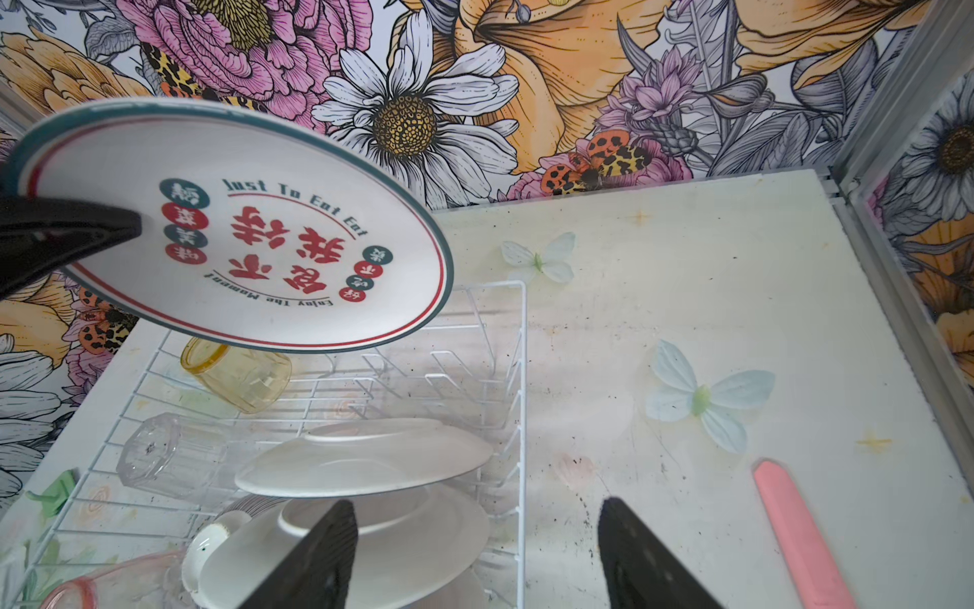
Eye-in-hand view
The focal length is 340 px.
Of the two sideways gaps around the pink bar, is the gap to the left border the smaller one?
no
For someone facing the lens head-on, which arm, left or right, could reach the pink bar without crossing their body?
left
